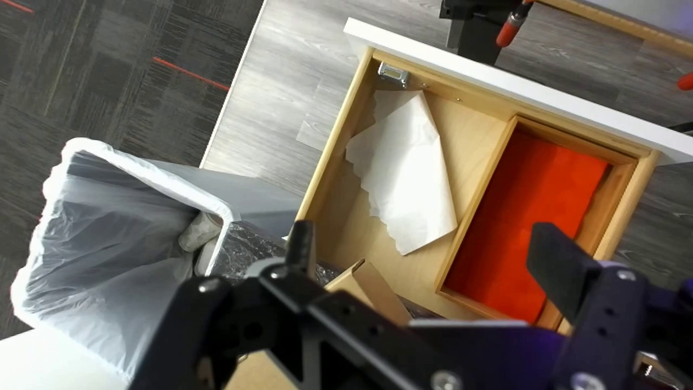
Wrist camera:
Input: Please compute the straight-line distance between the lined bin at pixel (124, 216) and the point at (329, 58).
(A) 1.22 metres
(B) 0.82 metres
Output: (B) 0.82 metres
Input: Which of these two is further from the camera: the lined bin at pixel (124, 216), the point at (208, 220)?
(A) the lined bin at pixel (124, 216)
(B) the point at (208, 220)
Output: (B) the point at (208, 220)
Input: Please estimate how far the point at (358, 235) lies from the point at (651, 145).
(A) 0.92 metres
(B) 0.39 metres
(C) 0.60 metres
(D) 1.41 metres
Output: (B) 0.39 metres
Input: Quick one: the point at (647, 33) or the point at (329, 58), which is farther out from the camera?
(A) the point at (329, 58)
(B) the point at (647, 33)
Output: (A) the point at (329, 58)
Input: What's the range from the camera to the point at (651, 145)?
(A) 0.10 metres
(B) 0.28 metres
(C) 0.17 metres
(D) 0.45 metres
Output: (D) 0.45 metres
